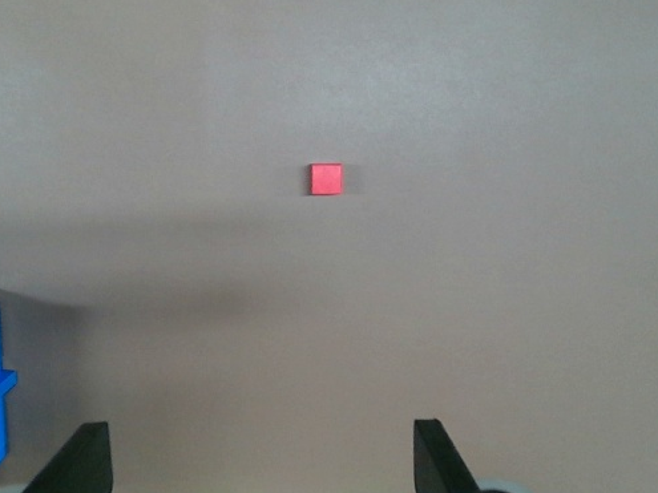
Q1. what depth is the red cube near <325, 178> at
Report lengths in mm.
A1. Judging by eye, the red cube near <325, 178> is 609 millimeters from the camera.

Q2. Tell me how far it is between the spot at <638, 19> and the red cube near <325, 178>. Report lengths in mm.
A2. The Euclidean distance from the spot at <638, 19> to the red cube near <325, 178> measures 408 millimeters.

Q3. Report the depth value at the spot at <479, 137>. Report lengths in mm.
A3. The scene depth at the spot at <479, 137> is 633 millimeters.

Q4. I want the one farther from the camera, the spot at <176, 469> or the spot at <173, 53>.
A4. Comparing the spot at <173, 53> and the spot at <176, 469>, the more distant object is the spot at <176, 469>.

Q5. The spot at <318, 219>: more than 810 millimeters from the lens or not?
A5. no

